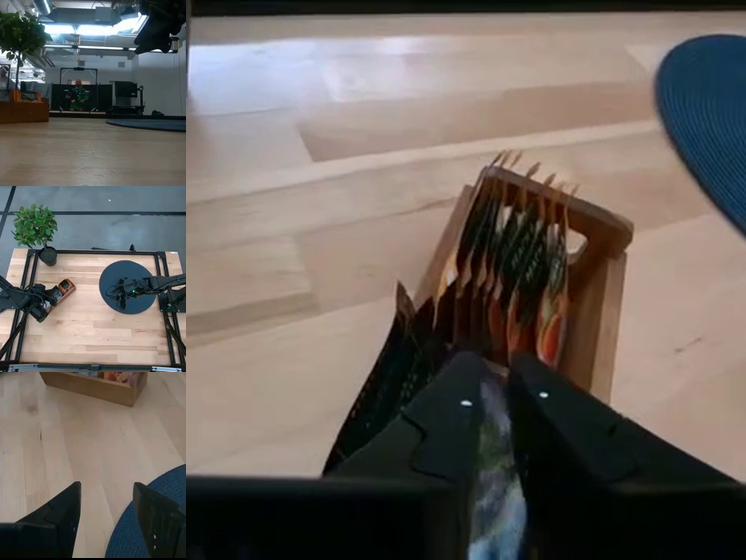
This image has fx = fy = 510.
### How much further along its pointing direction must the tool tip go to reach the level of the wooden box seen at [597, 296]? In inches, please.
Approx. 4.0 in.

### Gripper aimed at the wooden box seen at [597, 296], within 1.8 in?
no

